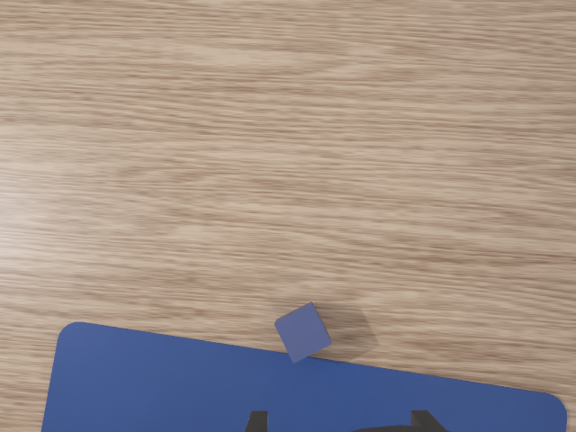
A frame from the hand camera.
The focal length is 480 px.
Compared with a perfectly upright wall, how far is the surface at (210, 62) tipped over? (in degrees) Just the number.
90

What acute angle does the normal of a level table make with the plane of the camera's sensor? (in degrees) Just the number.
84

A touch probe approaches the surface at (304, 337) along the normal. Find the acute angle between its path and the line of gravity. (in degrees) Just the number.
0

